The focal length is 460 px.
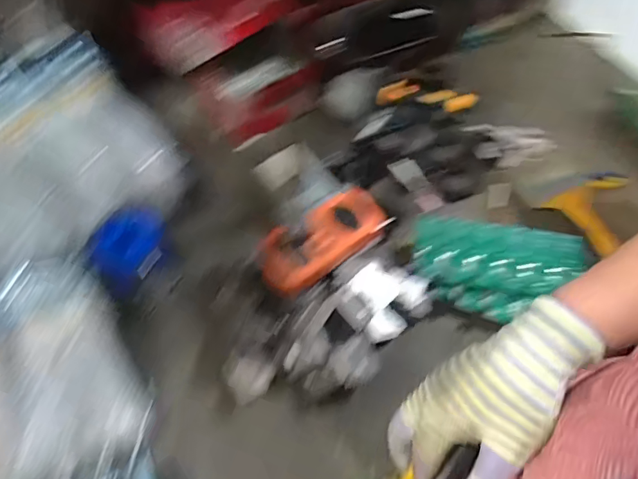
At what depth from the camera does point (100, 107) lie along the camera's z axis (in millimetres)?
457

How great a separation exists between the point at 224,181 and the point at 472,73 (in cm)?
47.4

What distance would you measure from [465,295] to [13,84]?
50.0 cm

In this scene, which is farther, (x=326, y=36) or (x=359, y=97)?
(x=326, y=36)

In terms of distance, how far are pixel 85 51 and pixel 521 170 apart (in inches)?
21.91

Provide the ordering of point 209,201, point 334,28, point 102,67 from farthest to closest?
point 334,28
point 209,201
point 102,67

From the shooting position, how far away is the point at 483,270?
1.770 ft

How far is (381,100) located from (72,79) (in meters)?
0.358

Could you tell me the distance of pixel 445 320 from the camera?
1.698ft

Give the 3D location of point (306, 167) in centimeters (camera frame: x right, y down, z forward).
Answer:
(-1.6, -9.3, 59.1)

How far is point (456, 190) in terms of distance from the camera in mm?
622

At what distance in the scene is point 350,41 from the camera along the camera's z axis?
2.729 ft

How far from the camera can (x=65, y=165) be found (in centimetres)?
44.4

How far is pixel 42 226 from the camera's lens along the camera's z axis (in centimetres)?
43.7

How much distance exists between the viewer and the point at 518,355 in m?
0.293

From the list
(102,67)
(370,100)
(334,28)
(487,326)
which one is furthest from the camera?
(334,28)

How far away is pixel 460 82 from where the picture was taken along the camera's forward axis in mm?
770

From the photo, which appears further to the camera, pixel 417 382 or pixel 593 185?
pixel 593 185

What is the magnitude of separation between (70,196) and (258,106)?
0.288 meters

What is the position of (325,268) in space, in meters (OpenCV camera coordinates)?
(0.007, 0.032, 0.499)

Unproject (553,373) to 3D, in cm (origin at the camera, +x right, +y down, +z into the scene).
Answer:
(14.5, 8.3, 28.2)

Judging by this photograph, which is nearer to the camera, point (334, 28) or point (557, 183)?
point (557, 183)

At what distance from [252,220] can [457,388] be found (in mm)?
351
